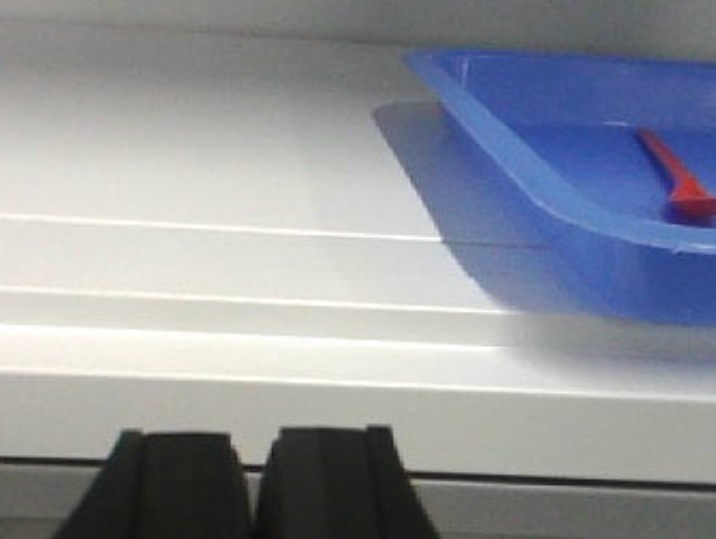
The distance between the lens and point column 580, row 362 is 10.9 inches.
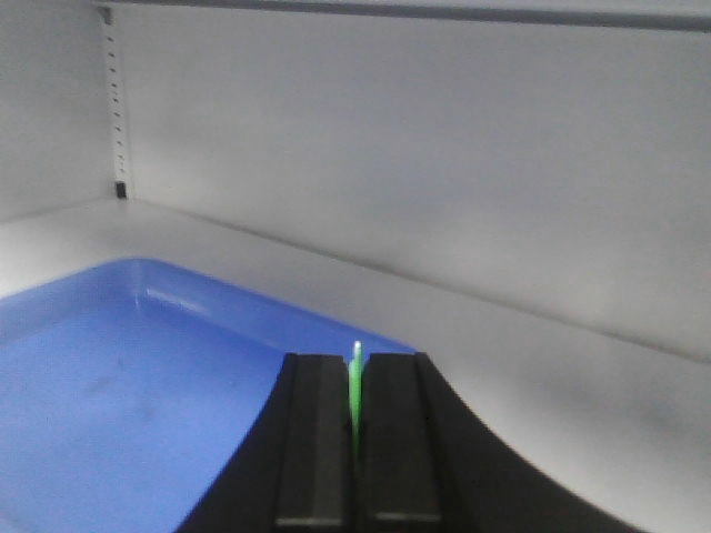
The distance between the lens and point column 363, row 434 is 3.4 inches.
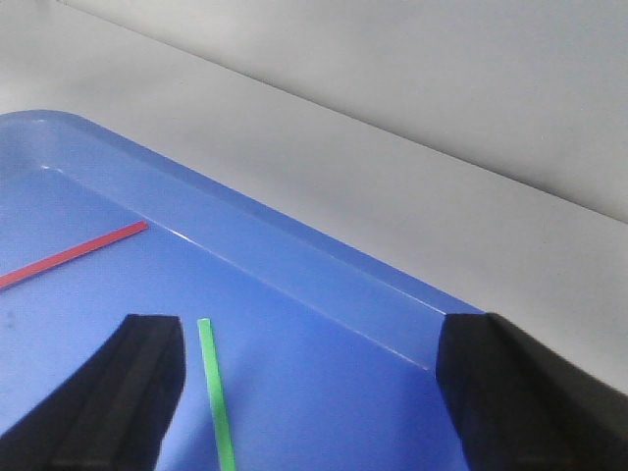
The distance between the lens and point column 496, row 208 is 14.0 inches.
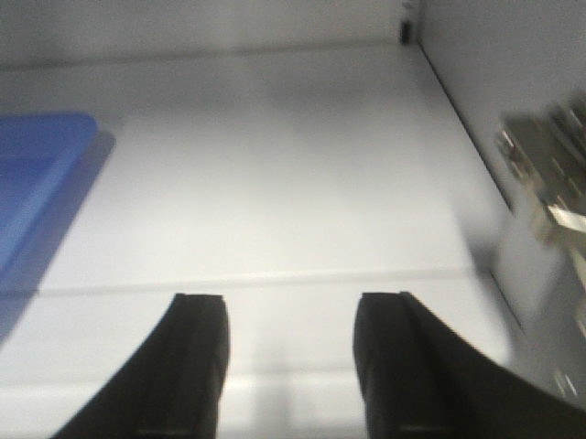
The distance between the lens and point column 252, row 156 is 14.2 inches.
